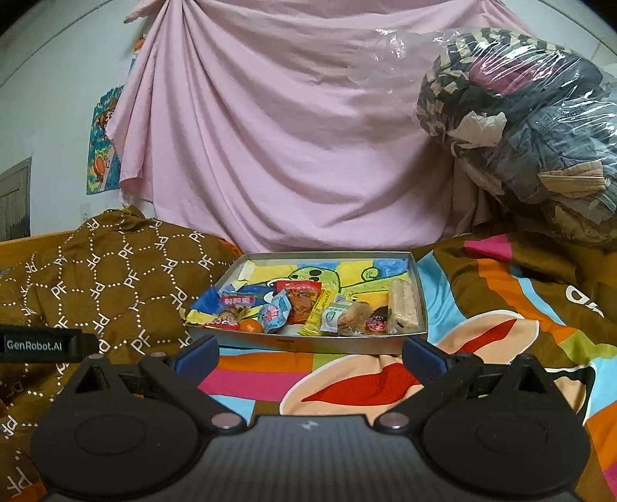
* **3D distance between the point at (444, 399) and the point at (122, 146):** 88 cm
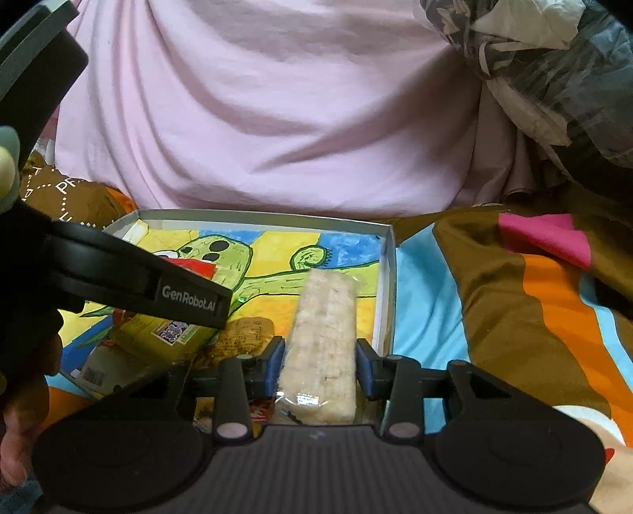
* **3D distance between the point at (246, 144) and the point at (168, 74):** 22 cm
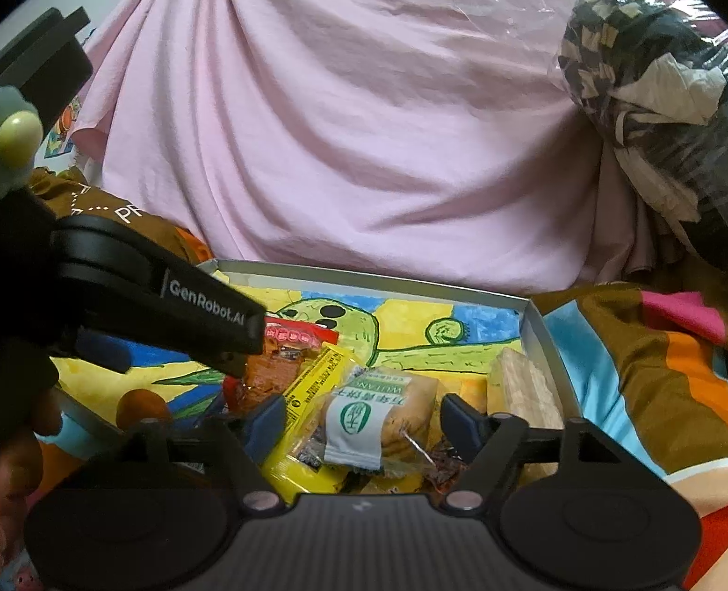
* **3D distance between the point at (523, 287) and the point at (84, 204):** 51 cm
